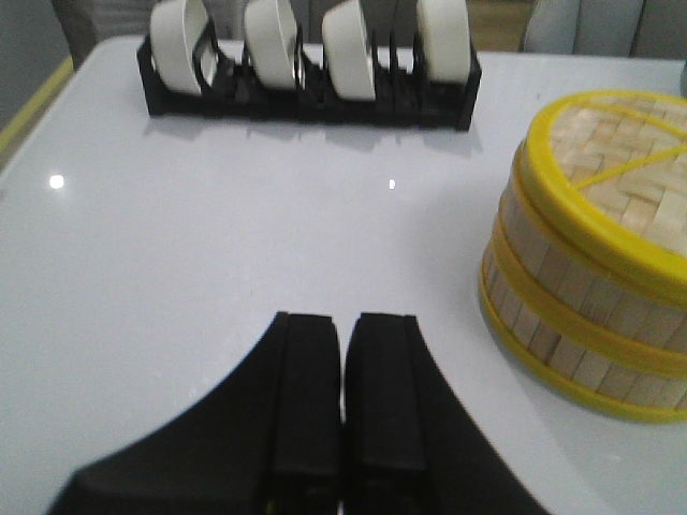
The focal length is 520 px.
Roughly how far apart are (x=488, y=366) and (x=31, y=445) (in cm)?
32.6

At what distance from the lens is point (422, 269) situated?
19.22 inches

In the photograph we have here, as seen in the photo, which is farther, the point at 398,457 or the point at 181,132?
the point at 181,132

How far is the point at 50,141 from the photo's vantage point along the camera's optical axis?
2.002 ft

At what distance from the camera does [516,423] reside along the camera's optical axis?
379 millimetres

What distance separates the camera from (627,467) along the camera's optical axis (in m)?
0.358

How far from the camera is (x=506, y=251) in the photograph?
405mm

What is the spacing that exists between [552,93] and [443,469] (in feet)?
2.548

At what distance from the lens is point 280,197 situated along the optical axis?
0.557 meters

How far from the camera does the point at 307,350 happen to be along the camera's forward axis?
0.101 meters

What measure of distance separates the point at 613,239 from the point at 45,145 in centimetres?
58.5

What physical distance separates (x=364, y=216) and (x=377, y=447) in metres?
0.468

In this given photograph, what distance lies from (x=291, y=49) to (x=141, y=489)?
648 mm

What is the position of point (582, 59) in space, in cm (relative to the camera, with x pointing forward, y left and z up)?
(84.4, -37.8, 27.7)

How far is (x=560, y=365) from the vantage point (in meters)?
0.386

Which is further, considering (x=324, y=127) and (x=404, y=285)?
(x=324, y=127)

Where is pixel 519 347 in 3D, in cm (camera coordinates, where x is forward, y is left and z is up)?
(40.9, -13.5, -8.8)

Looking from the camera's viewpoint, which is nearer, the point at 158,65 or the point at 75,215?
the point at 75,215

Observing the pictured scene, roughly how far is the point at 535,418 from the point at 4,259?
0.461 meters

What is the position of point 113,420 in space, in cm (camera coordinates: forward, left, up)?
(36.4, 15.8, -12.8)

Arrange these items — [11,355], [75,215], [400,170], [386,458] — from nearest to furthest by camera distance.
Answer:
[386,458] → [11,355] → [75,215] → [400,170]

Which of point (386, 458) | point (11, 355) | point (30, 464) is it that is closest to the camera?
point (386, 458)

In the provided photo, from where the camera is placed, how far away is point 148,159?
59.5 centimetres
